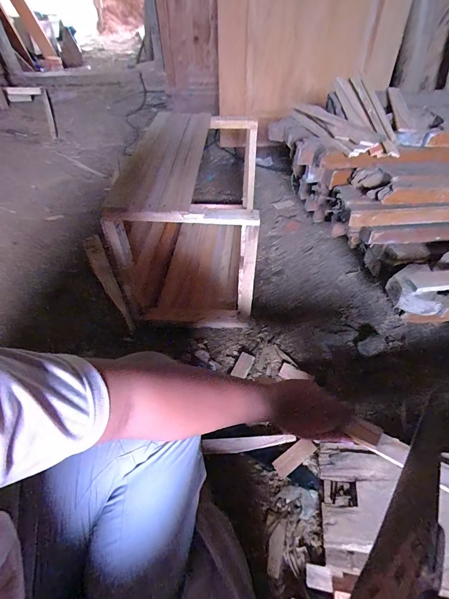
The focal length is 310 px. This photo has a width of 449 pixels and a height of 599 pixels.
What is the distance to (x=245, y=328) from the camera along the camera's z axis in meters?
0.817

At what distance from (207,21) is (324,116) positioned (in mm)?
769

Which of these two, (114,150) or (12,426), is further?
(114,150)

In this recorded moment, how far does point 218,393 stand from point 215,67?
1.327 metres

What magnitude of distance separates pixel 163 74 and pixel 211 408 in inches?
62.74

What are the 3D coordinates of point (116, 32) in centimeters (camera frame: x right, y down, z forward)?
(-64.7, -160.7, 185.0)

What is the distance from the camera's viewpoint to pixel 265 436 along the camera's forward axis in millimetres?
627

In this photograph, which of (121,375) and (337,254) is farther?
(337,254)

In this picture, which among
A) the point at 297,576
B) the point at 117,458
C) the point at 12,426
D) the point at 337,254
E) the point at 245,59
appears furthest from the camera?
the point at 245,59

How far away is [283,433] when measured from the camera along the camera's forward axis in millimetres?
630

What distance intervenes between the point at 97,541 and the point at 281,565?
311 millimetres

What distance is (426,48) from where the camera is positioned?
1.382 m

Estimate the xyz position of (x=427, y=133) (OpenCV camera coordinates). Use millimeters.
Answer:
(446, -363, 674)

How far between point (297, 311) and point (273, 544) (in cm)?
52.2

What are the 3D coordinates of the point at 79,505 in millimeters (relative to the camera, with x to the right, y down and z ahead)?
(-175, 250, 372)

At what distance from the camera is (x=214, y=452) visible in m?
0.605

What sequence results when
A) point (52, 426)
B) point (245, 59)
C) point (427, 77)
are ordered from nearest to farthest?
point (52, 426)
point (245, 59)
point (427, 77)

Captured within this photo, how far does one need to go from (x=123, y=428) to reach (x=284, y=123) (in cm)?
79.6

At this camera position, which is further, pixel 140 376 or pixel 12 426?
pixel 140 376

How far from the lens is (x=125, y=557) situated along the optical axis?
0.370 m

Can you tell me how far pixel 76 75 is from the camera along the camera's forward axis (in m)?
1.651

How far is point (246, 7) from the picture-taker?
3.418 ft

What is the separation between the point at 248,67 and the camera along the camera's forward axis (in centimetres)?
112.5
